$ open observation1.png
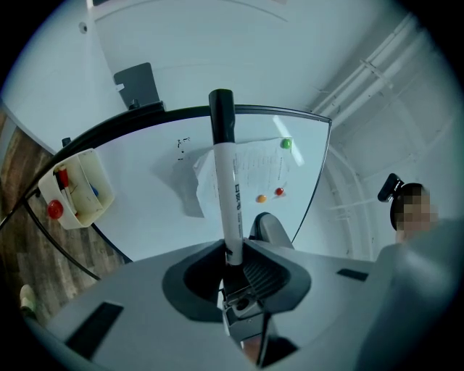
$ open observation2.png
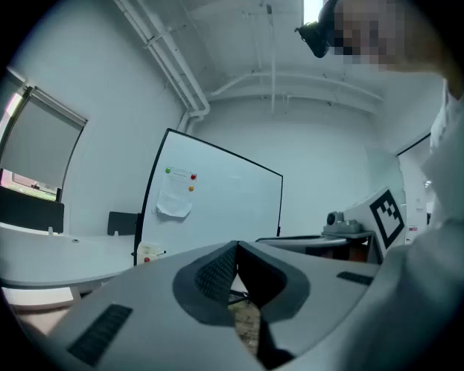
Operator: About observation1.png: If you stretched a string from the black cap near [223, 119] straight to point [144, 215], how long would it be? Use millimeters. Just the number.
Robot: 298
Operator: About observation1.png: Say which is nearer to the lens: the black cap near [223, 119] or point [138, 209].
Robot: black cap near [223, 119]
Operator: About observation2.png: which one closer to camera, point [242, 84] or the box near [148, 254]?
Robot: box near [148, 254]
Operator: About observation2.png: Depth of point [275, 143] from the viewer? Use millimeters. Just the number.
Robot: 1637
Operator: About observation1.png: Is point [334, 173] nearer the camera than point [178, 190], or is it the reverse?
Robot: point [178, 190]
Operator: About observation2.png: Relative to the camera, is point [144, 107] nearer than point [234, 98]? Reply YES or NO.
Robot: YES.
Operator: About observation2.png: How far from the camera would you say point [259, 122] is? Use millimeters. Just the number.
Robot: 1804
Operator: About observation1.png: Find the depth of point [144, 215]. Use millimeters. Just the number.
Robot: 230
